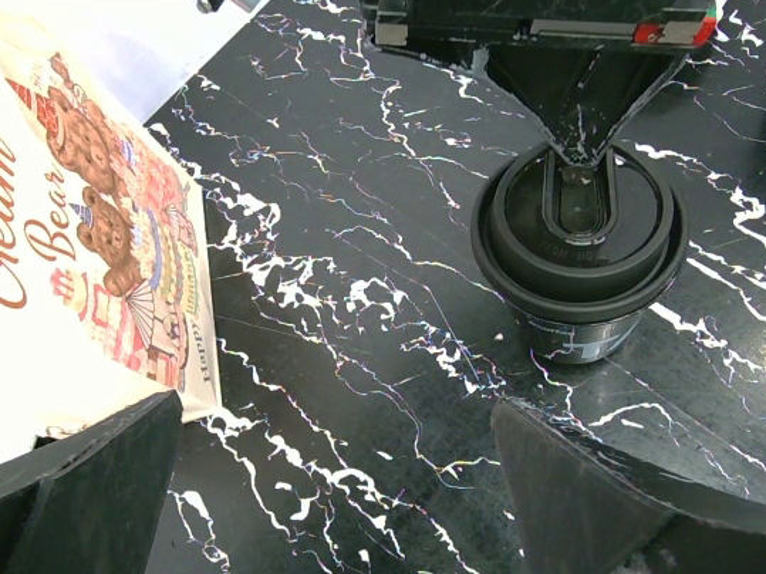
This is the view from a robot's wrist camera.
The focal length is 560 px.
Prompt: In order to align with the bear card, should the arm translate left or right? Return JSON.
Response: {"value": "left"}

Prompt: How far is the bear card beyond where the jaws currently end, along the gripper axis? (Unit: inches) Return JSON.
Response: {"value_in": 4.5}

